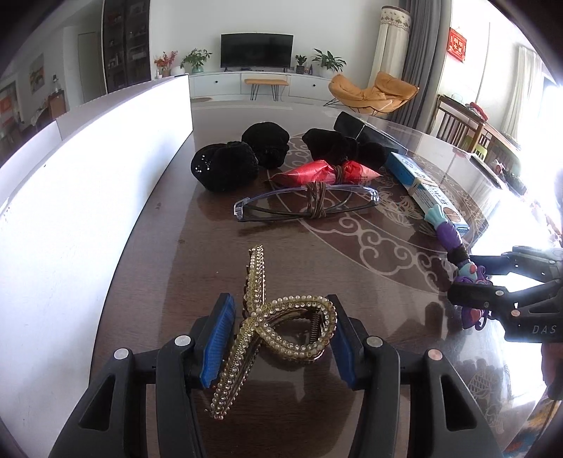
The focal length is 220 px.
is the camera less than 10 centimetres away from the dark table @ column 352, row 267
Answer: no
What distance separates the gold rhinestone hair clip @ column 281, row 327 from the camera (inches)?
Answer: 4.9 inches
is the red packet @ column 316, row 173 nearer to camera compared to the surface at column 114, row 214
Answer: no
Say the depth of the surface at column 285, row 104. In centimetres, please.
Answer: 46.0 centimetres
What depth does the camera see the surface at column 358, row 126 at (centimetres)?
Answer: 23.2 centimetres
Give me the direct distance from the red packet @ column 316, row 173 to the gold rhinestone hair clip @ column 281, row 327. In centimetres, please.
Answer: 14.4 centimetres
